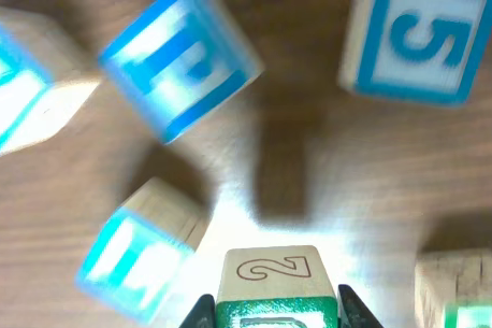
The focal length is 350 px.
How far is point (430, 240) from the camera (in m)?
0.139
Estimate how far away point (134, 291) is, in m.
0.120
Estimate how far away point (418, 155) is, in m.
0.127
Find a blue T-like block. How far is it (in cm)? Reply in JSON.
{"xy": [136, 256], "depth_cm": 11.5}
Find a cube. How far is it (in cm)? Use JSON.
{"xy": [277, 310], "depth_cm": 8.4}
